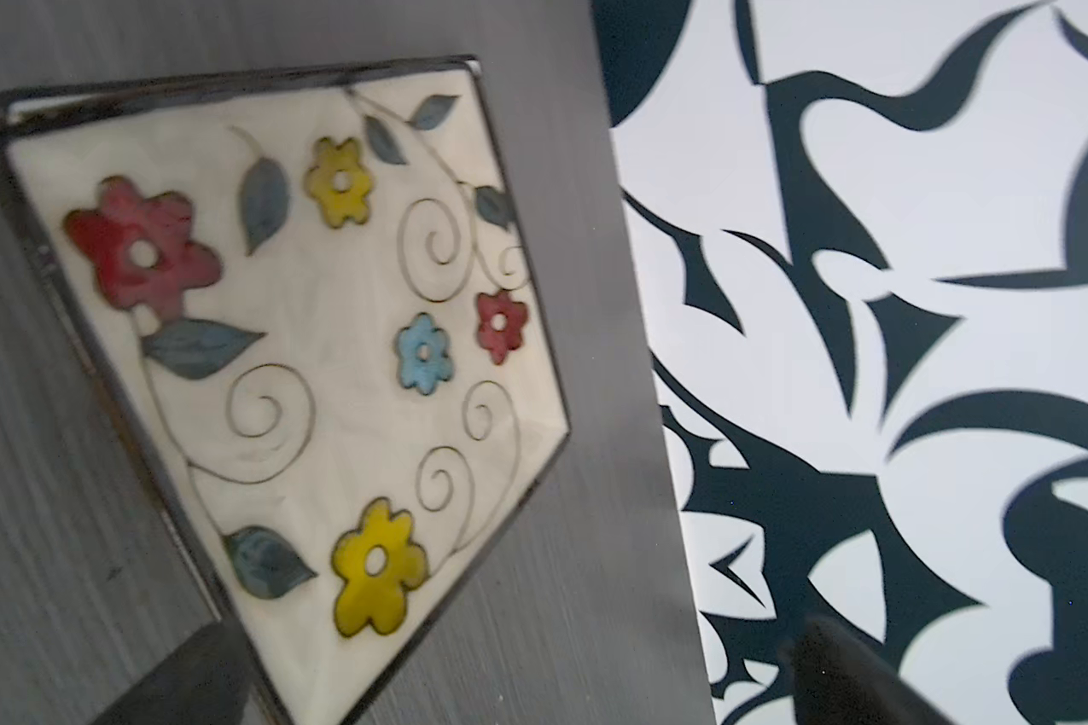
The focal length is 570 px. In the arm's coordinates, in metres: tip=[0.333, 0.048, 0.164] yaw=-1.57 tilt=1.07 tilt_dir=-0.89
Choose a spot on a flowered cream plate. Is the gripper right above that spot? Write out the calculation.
Flowered cream plate: at (272, 234)
Spot straight below the gripper: (106, 539)
Error right in the picture ~ 0.035 m
Error up in the picture ~ 0.097 m
Picture right, in the arm's axes = (cos(yaw), sin(yaw)) = (cos(-1.57), sin(-1.57)) = (0.001, -1.000)
Picture up, in the arm's axes = (-sin(yaw), cos(yaw)) = (1.000, 0.001)
Move = error right * picture right + error up * picture up = 0.035 * (0.001, -1.000) + 0.097 * (1.000, 0.001) = (0.097, -0.035) m
New position = tip + move = (0.333, 0.048) + (0.097, -0.035) = (0.430, 0.013) m
Distance to move = sqrt(0.097**2 + (-0.035)**2) = 0.103 m
Lined up (within 0.02 m)? 0.103 >= 0.02, so no
